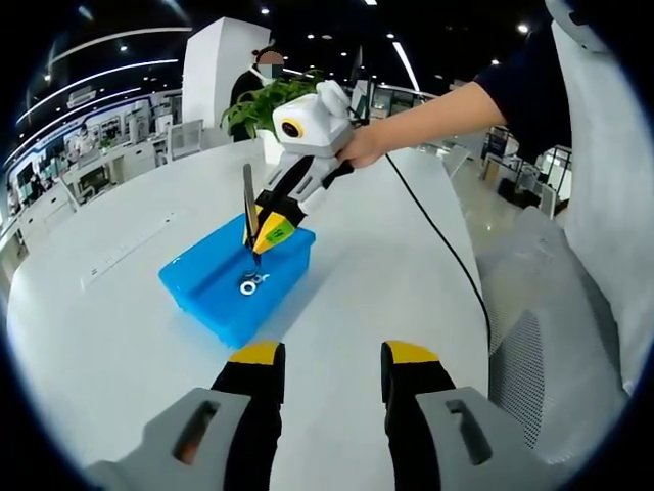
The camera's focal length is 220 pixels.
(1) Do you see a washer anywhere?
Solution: yep
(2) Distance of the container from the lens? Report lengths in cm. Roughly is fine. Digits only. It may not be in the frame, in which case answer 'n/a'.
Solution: 25
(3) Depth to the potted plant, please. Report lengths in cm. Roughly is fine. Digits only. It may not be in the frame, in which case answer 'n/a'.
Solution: 53
